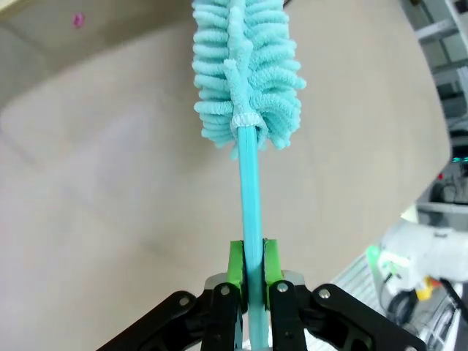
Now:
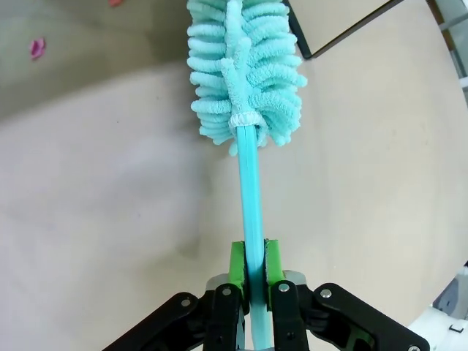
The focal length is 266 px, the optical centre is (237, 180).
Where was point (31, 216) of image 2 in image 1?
[90, 139]
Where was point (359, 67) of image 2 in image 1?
[315, 17]
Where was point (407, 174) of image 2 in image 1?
[366, 92]
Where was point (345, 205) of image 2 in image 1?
[317, 113]
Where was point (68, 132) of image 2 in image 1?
[114, 77]
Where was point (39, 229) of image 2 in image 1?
[97, 148]
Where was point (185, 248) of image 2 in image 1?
[208, 146]
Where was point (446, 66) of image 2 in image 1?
[395, 10]
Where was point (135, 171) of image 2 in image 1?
[167, 97]
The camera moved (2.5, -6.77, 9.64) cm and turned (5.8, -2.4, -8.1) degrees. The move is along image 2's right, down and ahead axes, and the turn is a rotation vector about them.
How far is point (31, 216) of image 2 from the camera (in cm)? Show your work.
Match in image 1: (90, 139)
Lens distortion: too large to triangulate
Depth by eye: about 16.9 cm
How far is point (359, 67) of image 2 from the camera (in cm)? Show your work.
Match in image 1: (315, 17)
Lens distortion: too large to triangulate
Depth by eye: about 28.1 cm
